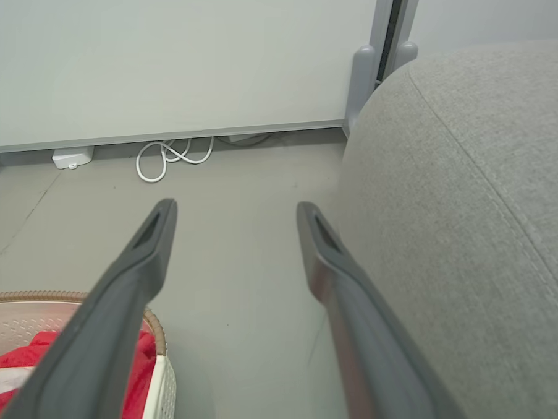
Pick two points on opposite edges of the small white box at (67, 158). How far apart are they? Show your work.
Real span ≈ 10.0 cm
Edges: (52, 160), (91, 156)
Span in the image = √((91 − 52)² + (160 − 156)²) = 39 px
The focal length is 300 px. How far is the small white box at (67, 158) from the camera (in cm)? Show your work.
Distance from the camera = focal length × real span ÷ span in the image = 300 × 10.0 ÷ 39 = 76.9 cm
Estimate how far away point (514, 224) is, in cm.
15.7
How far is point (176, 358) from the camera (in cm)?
44.5
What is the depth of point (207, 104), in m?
0.679
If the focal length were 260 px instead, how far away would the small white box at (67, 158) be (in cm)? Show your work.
Distance from the camera = focal length × real span ÷ span in the image = 260 × 10.0 ÷ 39 = 66.7 cm
